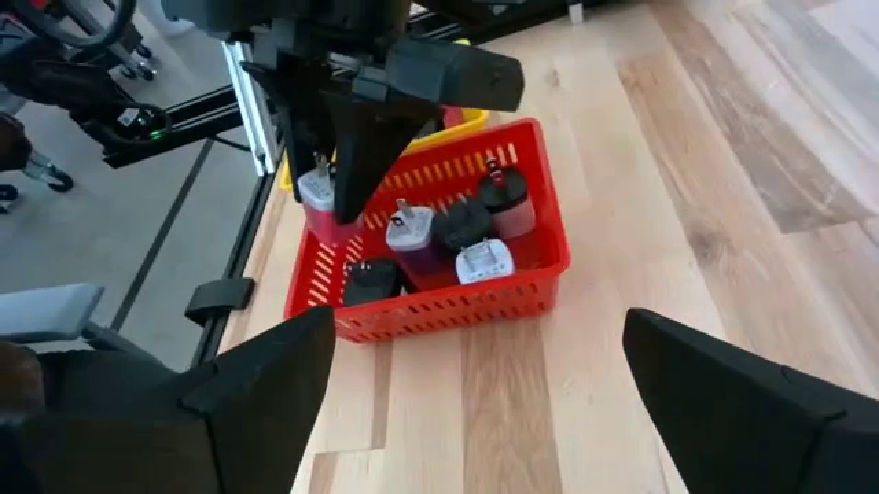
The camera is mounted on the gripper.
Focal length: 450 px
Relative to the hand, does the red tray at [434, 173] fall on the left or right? For the red tray, it's left.
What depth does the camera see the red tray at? About 29.5 cm.
